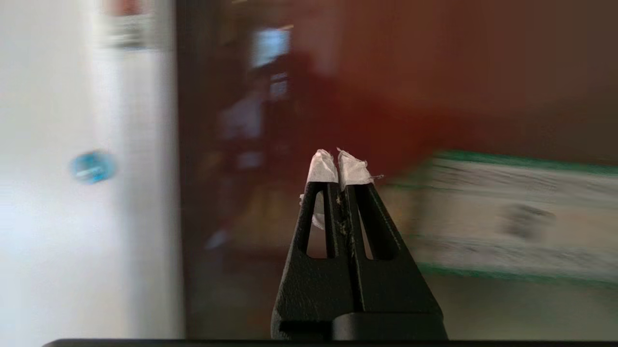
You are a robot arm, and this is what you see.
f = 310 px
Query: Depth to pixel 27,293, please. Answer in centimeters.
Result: about 57.2 centimeters
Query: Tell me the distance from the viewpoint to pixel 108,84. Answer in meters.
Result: about 0.460 meters
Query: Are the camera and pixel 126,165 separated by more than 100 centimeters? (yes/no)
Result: no
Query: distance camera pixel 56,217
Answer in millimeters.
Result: about 528 millimeters
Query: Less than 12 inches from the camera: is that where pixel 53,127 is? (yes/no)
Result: no
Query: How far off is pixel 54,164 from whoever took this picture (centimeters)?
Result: about 50.0 centimeters
